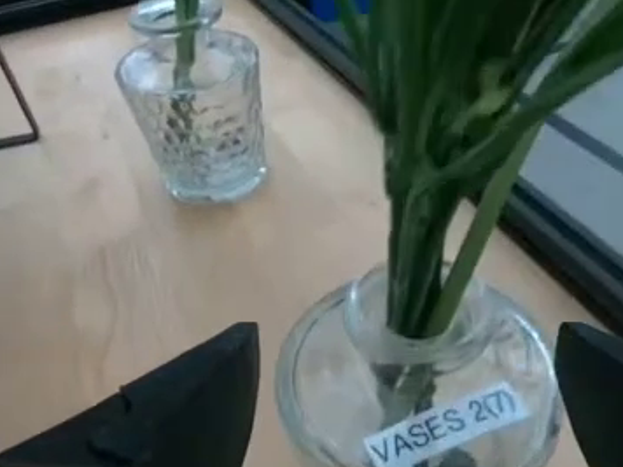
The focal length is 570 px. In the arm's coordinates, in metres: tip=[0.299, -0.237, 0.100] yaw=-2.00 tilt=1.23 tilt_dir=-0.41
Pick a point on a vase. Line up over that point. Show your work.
Vase: at (195, 98)
Going straight down, the gripper lands at: (405, 390)
Offset right in the image ~ -0.092 m
Offset up in the image ~ 0.196 m
Image right, in the arm's axes = (cos(yaw), sin(yaw)) = (cos(-2.00), sin(-2.00)) = (-0.416, -0.909)
Image up, in the arm's axes = (-sin(yaw), cos(yaw)) = (0.909, -0.416)
Move = offset right * image right + offset up * image up = -0.092 * (-0.416, -0.909) + 0.196 * (0.909, -0.416) = (0.216, 0.002) m
Target = tip + move = (0.299, -0.237) + (0.216, 0.002) = (0.515, -0.235) m
Length of the move = sqrt(0.216**2 + 0.002**2) = 0.216 m
Lined up before moving (within 0.02 m)? 0.216 >= 0.02, so no
